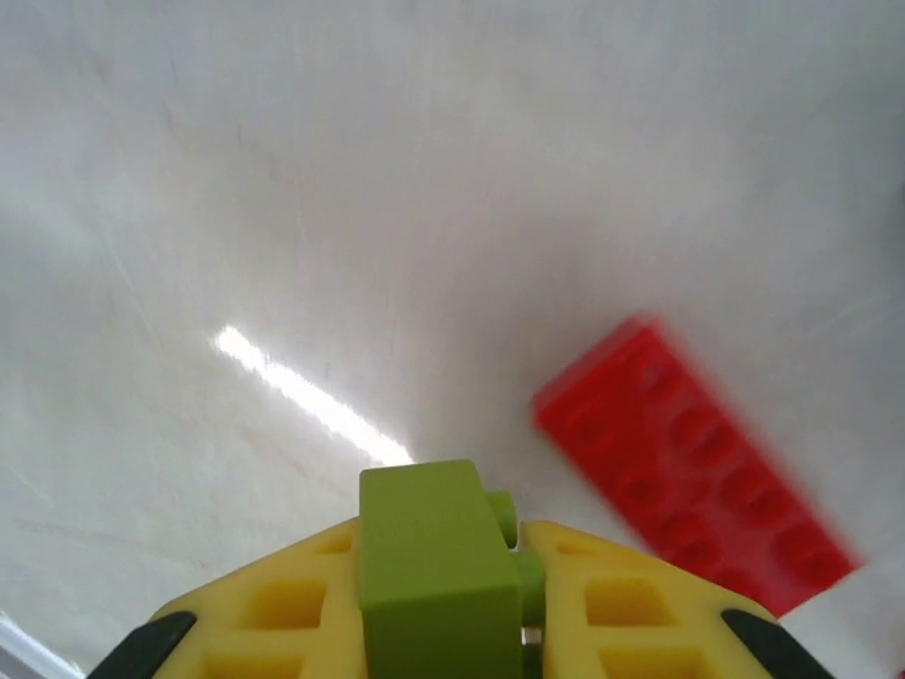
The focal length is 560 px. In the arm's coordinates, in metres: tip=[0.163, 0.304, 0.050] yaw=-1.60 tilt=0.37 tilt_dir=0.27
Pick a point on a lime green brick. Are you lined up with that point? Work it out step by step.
Lime green brick: at (424, 545)
Spot straight below the gripper: (473, 467)
Offset right in the image ≈ -0.001 m
Offset up in the image ≈ 0.012 m (as if seen from straight overhead; perspective puts the point's pixel below the landing spot)
Image right, in the arm's axes = (cos(yaw), sin(yaw)) = (cos(-1.60), sin(-1.60)) = (-0.029, -1.000)
Image up, in the arm's axes = (-sin(yaw), cos(yaw)) = (1.000, -0.029)
Move = offset right × image right + offset up × image up = -0.001 × (-0.029, -1.000) + 0.012 × (1.000, -0.029) = (0.012, 0.001) m
Goal = tip + move = (0.163, 0.304) + (0.012, 0.001) = (0.175, 0.305) m
Distance to move = √(0.012² + 0.001²) = 0.012 m
Lined up (within 0.02 m)? 0.012 < 0.02, so yes
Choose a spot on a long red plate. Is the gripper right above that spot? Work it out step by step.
Long red plate: at (693, 453)
Spot straight below the gripper: (473, 467)
Offset right in the image ≈ 0.045 m
Offset up in the image ≈ 0.010 m
Image right, in the arm's axes = (cos(yaw), sin(yaw)) = (cos(-1.60), sin(-1.60)) = (-0.029, -1.000)
Image up, in the arm's axes = (-sin(yaw), cos(yaw)) = (1.000, -0.029)
Move = offset right × image right + offset up × image up = 0.045 × (-0.029, -1.000) + 0.010 × (1.000, -0.029) = (0.009, -0.045) m
Goal = tip + move = (0.163, 0.304) + (0.009, -0.045) = (0.172, 0.259) m
Distance to move = √(0.009² + (-0.045)²) = 0.046 m
Lined up (within 0.02 m)? 0.046 ≥ 0.02, so no
